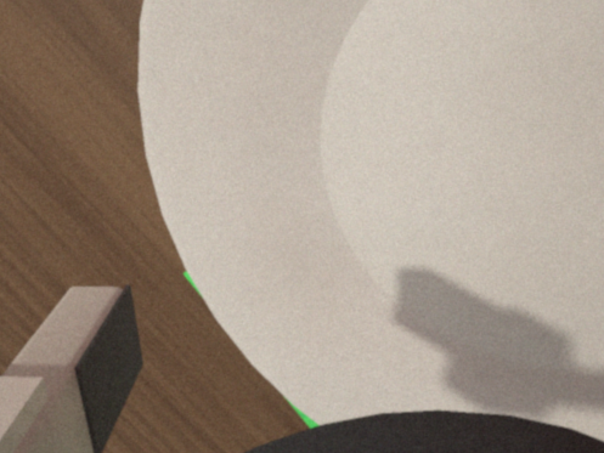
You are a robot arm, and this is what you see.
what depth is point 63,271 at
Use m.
0.25 m
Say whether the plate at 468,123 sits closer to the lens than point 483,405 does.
yes
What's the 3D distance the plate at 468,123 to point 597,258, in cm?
5 cm
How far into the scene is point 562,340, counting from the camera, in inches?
6 in
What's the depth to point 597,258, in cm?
14 cm
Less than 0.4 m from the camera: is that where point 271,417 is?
yes
